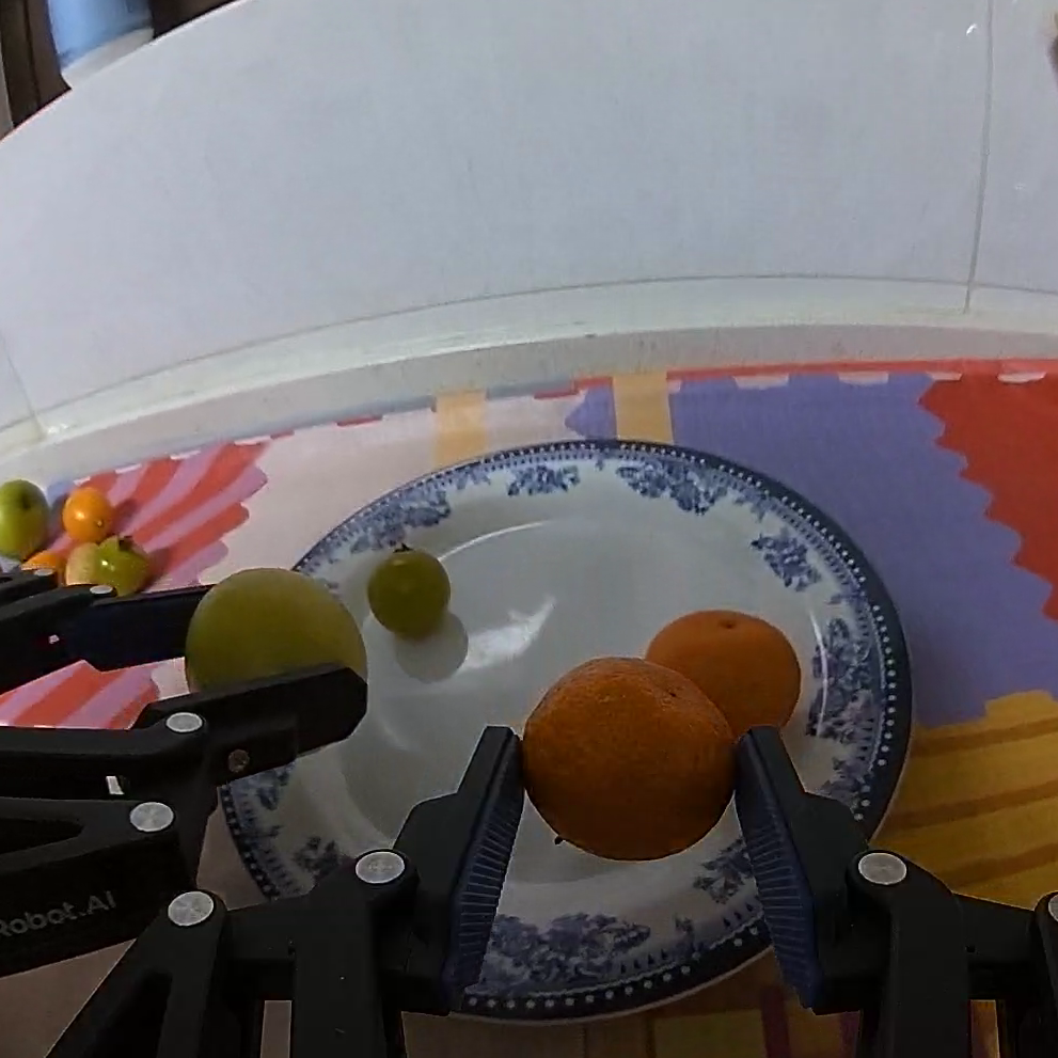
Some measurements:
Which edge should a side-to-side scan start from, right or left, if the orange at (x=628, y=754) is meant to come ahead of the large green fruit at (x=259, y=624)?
right
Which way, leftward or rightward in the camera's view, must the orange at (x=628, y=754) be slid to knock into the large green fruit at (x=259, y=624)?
leftward
